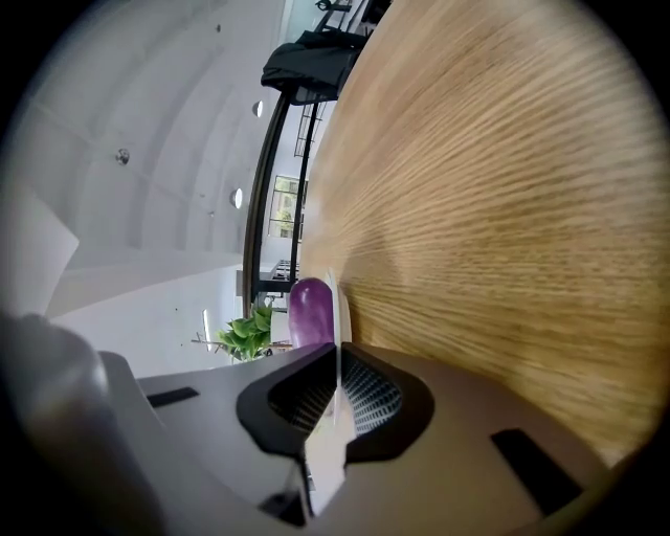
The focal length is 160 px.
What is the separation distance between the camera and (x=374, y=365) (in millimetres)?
72

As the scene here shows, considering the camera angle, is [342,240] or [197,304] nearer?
[342,240]

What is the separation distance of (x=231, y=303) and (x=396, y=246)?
18.413ft

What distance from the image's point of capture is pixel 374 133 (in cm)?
11.9

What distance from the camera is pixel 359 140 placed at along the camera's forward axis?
0.491 feet

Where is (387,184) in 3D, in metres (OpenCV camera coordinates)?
(0.036, -0.058, 0.101)

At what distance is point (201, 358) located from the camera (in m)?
3.470

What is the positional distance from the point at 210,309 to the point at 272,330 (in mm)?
5124

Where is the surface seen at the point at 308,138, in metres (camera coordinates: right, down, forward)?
(-0.155, -0.692, 0.708)

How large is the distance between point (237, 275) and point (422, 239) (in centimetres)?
538.7

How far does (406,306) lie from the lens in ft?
0.261

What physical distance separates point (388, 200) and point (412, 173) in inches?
1.01

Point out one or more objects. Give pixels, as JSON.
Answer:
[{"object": "thin white plate", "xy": [339, 314]}, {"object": "table", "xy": [503, 157]}, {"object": "eggplant", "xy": [311, 312]}]

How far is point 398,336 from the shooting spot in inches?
3.25

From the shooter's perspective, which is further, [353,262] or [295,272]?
[295,272]

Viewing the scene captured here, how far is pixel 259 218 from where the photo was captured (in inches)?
25.88

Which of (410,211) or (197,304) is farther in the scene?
(197,304)

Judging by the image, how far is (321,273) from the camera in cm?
26.3
